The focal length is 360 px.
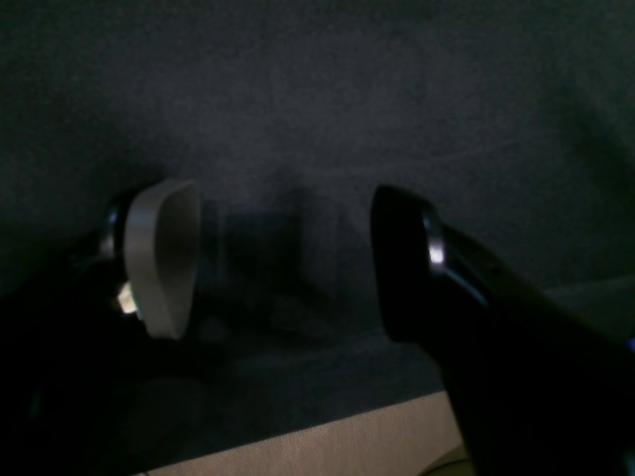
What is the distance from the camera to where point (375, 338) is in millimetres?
197

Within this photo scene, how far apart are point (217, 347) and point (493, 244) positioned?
152mm

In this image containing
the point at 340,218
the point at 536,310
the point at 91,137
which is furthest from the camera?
the point at 340,218

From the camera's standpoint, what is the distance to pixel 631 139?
0.208 m

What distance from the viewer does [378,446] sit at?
0.710 ft

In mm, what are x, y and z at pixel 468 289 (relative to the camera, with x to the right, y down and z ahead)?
(28, 10, 72)

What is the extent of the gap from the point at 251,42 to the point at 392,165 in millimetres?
83

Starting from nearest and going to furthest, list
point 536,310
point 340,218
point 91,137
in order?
point 536,310 → point 91,137 → point 340,218

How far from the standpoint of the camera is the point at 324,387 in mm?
197

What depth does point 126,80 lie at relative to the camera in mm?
138

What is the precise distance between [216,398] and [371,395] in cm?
8.5

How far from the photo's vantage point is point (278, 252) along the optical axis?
0.563 ft

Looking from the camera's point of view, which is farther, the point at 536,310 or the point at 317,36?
the point at 317,36

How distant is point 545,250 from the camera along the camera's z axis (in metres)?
0.211

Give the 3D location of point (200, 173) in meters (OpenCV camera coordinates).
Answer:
(-0.051, -0.028, 0.154)

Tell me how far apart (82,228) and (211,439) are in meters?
0.126

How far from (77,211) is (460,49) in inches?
7.26

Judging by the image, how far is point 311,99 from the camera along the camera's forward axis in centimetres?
16.0

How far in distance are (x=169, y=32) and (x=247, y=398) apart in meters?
0.174

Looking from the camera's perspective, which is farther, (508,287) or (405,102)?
(405,102)

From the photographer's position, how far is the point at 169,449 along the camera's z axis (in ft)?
0.596

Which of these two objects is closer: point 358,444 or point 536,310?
point 536,310

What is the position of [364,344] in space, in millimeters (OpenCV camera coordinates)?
(24, 57, 197)
